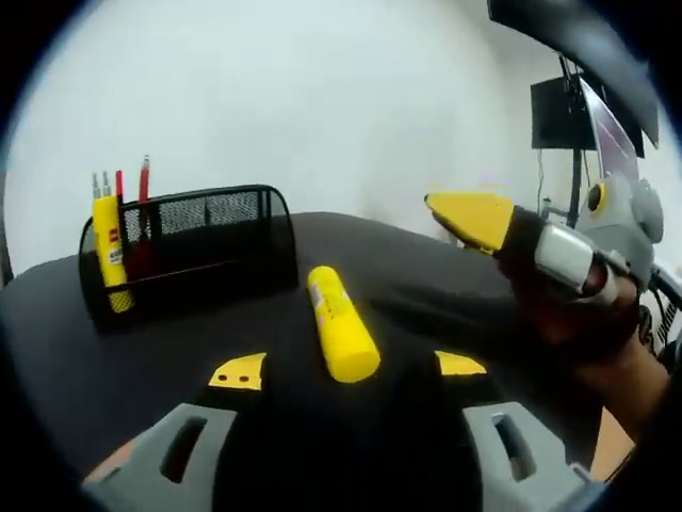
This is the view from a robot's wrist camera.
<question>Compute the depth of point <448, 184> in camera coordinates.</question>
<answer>980mm.</answer>
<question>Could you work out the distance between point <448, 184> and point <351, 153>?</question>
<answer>583mm.</answer>
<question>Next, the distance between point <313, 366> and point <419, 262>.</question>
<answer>221mm.</answer>
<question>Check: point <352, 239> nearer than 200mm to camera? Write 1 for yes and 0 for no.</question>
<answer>0</answer>
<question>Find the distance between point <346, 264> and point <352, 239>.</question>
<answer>121mm.</answer>
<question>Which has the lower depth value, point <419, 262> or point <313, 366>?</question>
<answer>Point <313, 366>.</answer>
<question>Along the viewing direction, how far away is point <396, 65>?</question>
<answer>607mm.</answer>
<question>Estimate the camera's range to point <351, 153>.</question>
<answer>652mm.</answer>
